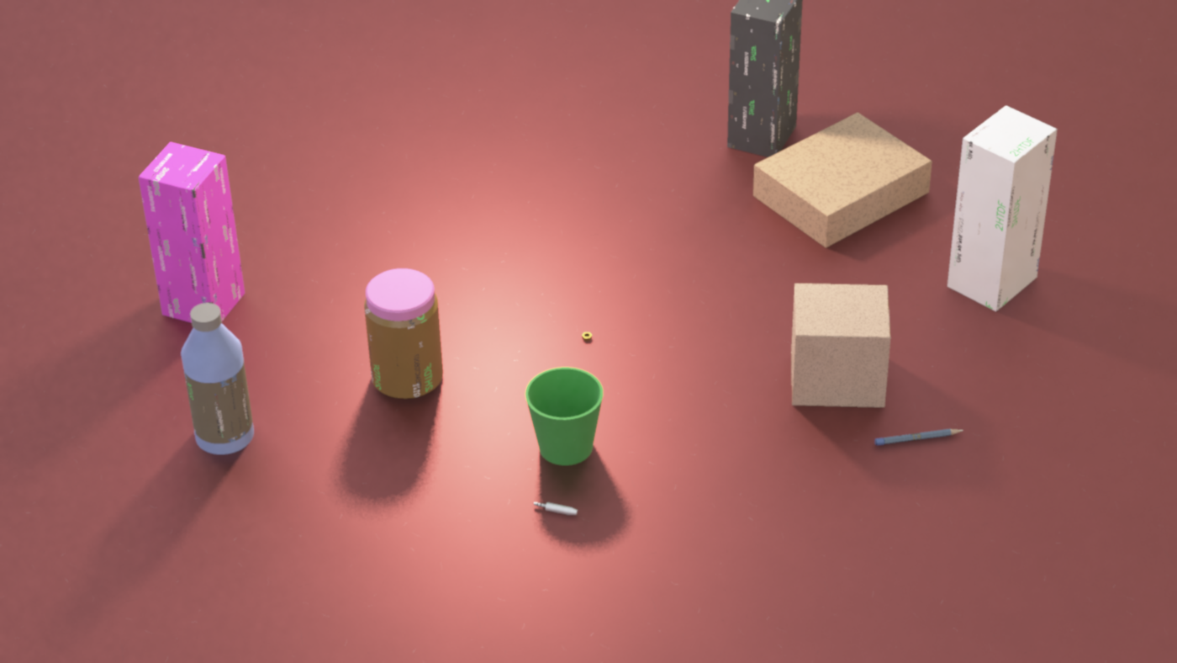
Estimate how far from the lens the plug located at (557, 508) is. [m]
I'd say 2.43 metres.
Estimate how far from the lens the box located at (840, 345) is. [m]
I'd say 2.49 metres.
Estimate how far from the lens the jar located at (403, 333) is. [m]
I'd say 2.50 metres.
Estimate how far from the lens the spot at pixel (528, 480) is. [m]
I'd say 2.47 metres.
Estimate how far from the lens the spot at pixel (827, 294) is. [m]
I'd say 2.53 metres.
